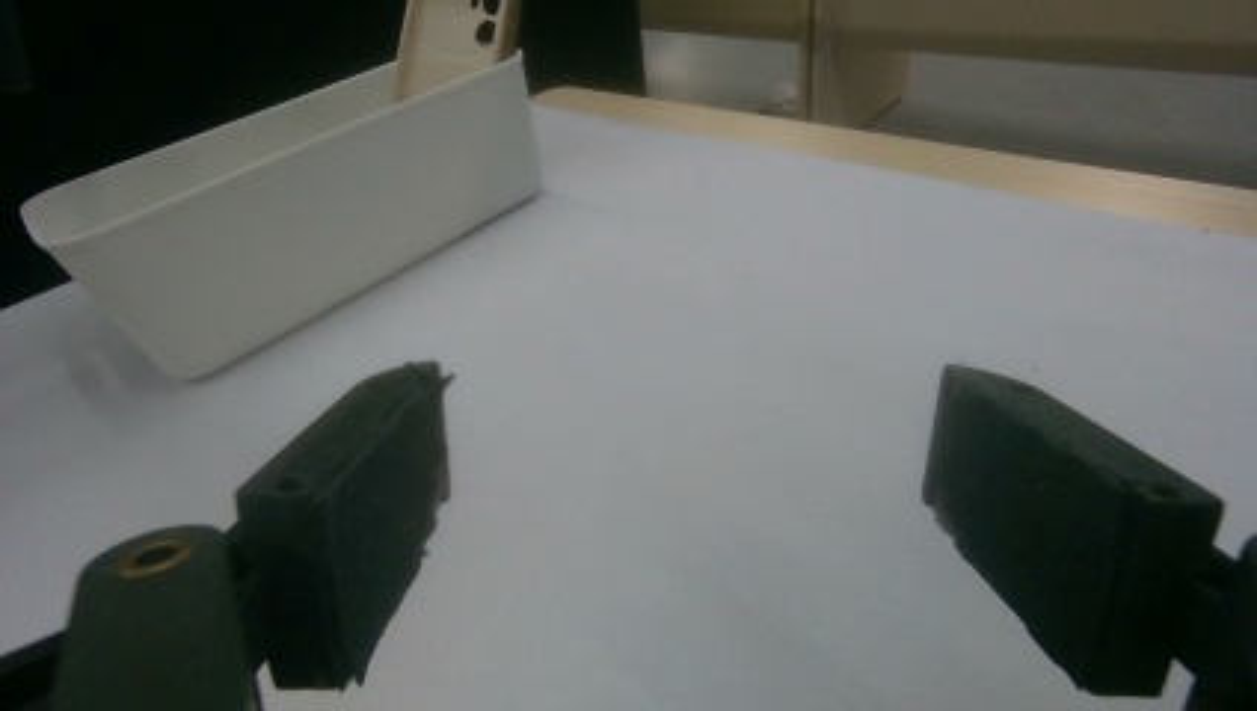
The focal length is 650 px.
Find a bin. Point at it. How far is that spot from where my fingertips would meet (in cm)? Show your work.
Where the fingertips would meet: at (678, 392), depth ≈ 11.2 cm
Bin: at (300, 223), depth ≈ 34.7 cm
Ahead = object depth - fingertip depth = 34.7 - 11.2 = 23.5 cm
Right of the fingertips ≈ -18.6 cm
Down from the fingertips ≈ -7.8 cm
Total distance = sqrt(ahead^2 + right^2 + down^2) = sqrt(23.5^2 + (-18.6)^2 + (-7.8)^2) = 31.0 cm
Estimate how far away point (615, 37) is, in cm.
142.3
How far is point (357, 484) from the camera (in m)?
0.069
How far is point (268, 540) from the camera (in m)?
0.064
